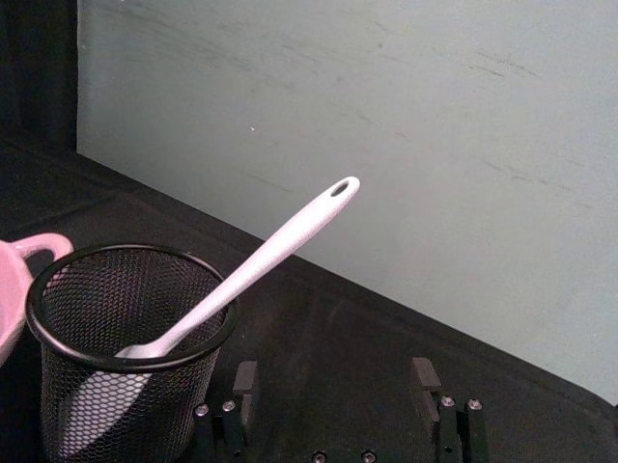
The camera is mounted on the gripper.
Q1. Distance of the surface at (546,184) from camera < 90 centimetres?
A1. yes

Q2. Using depth, how far is the surface at (18,446) from the surface at (93,227)? In centimeters, please. A rough figure will do.
A2. 22 centimetres

Q3. How much more distant from the viewpoint is the surface at (543,105) than the spoon at (275,253)? In centimeters, please. A rough figure will do.
A3. 40 centimetres

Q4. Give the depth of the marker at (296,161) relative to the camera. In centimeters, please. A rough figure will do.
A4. I can't tell, because I don't see any marker.

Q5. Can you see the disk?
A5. no

